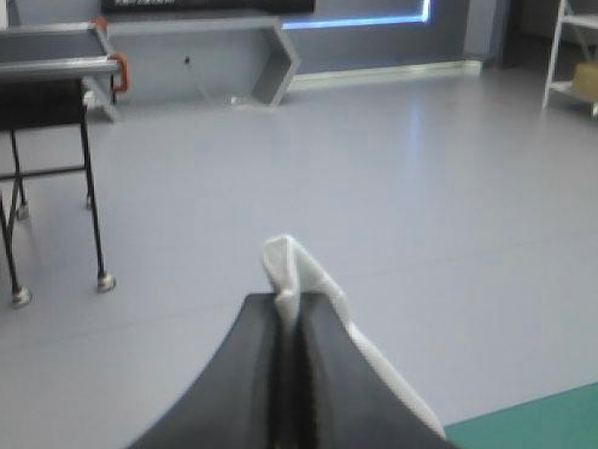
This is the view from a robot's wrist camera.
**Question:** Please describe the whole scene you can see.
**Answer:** My dark gripper is at the bottom centre, with something white at its tip, and part of a green surface shows in the lower right corner. Beyond is a wide stretch of plain grey floor. A wheeled stand is at the left, and part of a white shelving unit is at the upper right.

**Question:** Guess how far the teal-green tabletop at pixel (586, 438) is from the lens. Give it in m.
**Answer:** approx. 0.85 meters

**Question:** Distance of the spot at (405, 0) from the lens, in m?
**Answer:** approx. 4.41 meters

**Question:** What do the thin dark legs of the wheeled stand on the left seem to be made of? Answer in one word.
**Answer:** Metal

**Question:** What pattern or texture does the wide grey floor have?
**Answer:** Plain and smooth, with no obvious pattern

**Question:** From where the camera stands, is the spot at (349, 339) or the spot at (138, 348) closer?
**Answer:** the spot at (349, 339)

